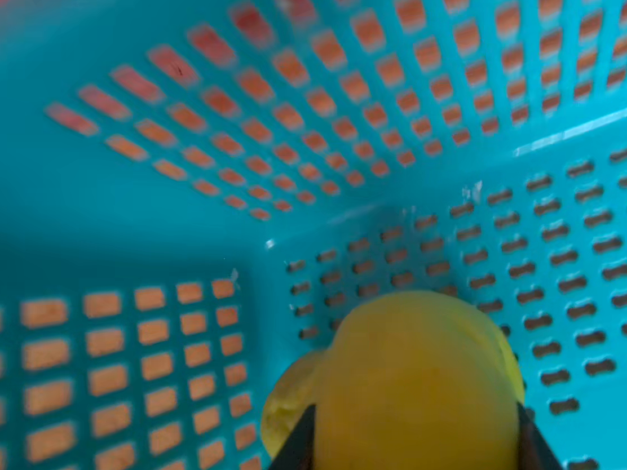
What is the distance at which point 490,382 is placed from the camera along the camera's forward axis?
0.077 metres

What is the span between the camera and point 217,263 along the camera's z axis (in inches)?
6.64

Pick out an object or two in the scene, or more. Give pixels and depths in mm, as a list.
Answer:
- round yellow-orange fruit [416,466]: 72 mm

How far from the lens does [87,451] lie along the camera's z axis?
0.425 feet

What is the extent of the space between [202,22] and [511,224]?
11.1cm

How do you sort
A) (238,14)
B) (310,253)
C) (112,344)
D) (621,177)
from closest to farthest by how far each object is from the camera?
1. (238,14)
2. (621,177)
3. (112,344)
4. (310,253)

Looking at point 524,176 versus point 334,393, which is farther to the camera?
point 524,176

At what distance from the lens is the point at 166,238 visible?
152 mm

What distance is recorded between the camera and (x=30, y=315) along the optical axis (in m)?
0.129

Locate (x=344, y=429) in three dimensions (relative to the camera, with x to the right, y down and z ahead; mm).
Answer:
(7, 36, 80)

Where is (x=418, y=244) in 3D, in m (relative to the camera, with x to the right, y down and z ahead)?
(0.042, 0.003, 0.146)

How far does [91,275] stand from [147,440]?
2.00 inches

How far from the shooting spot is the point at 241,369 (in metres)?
0.165

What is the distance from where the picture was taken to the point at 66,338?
133 millimetres

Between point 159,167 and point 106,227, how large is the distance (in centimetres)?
2.7

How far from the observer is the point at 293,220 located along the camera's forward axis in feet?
0.535

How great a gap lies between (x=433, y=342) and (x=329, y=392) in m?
0.024

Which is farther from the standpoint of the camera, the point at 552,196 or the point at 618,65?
the point at 552,196
